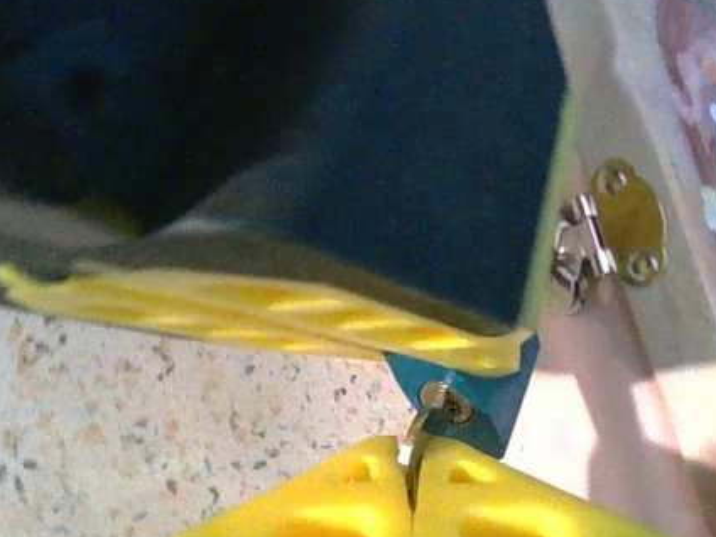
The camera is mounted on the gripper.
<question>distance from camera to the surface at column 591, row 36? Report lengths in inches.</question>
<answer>Depth: 4.4 in.</answer>
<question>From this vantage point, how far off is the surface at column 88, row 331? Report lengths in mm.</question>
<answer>Approximately 141 mm.</answer>
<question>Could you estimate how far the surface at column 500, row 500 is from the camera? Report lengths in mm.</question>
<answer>Looks like 73 mm.</answer>
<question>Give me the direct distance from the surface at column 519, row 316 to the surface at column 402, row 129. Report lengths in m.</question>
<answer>Somewhere around 0.023 m.</answer>
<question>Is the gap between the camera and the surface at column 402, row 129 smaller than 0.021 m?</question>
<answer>No.</answer>
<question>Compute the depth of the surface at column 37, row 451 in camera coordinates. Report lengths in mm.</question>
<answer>The surface at column 37, row 451 sits about 131 mm away.</answer>
